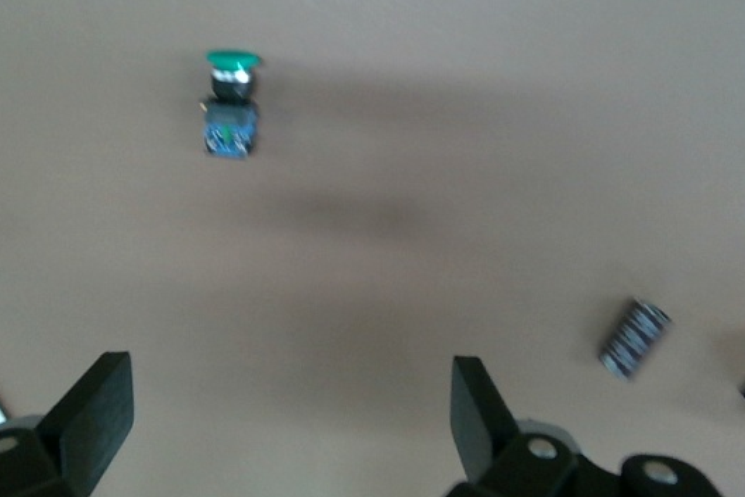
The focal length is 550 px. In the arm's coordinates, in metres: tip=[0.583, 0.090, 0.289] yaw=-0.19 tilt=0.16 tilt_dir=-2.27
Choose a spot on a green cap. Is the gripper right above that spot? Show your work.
Green cap: pixel (224, 59)
Spot straight below the gripper: (343, 156)
Error right in the picture ≈ -0.086 m
Error up in the picture ≈ 0.078 m
Picture right, in the arm's axes = (cos(yaw), sin(yaw)) = (cos(-0.19), sin(-0.19)) = (0.982, -0.189)
Picture up, in the arm's axes = (-sin(yaw), cos(yaw)) = (0.189, 0.982)
Move = error right × picture right + error up × picture up = -0.086 × (0.982, -0.189) + 0.078 × (0.189, 0.982) = (-0.070, 0.093) m
Target = tip + move = (0.583, 0.090) + (-0.070, 0.093) = (0.513, 0.183) m
Length of the move = √((-0.070)² + 0.093²) = 0.116 m
Lined up (within 0.02 m)? 0.116 ≥ 0.02, so no
